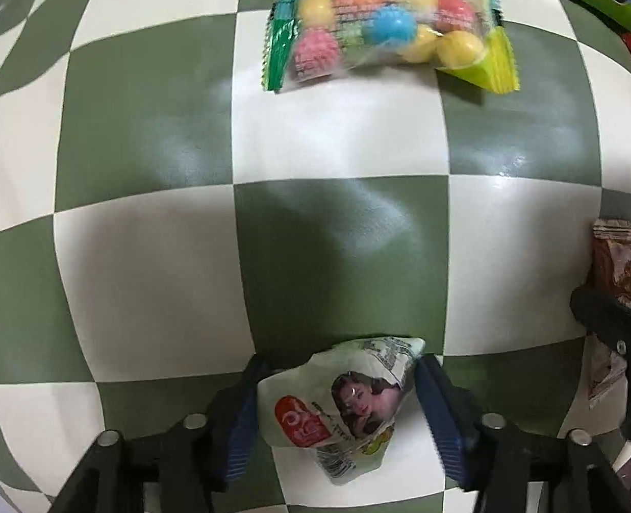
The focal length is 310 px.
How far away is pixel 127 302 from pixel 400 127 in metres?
0.12

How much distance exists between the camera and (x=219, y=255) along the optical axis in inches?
4.31

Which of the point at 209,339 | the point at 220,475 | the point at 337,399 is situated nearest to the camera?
the point at 220,475

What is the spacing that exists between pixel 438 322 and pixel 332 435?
0.193ft

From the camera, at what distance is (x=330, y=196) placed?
107mm

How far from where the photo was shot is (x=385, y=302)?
0.11 m

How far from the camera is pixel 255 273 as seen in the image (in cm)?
11.1

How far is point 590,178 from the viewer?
0.10 metres

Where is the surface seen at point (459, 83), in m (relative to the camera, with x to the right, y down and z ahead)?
(0.053, -0.067, 0.097)

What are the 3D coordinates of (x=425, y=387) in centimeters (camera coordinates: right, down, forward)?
(3.8, 4.6, 9.8)

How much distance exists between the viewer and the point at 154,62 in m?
0.10

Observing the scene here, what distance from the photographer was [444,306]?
0.369ft

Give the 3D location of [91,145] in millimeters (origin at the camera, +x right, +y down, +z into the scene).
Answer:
(-93, -47, 99)

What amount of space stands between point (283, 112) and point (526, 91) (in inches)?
3.94

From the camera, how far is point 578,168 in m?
0.10

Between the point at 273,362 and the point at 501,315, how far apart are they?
0.10 metres

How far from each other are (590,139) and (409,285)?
11.7cm

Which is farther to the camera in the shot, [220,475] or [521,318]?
[521,318]

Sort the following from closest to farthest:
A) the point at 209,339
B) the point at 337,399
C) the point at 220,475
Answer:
the point at 220,475, the point at 337,399, the point at 209,339

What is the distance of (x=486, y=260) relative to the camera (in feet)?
0.36

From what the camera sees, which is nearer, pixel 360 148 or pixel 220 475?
pixel 220 475

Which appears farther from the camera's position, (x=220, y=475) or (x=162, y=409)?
(x=162, y=409)

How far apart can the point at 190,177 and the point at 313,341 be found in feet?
0.25
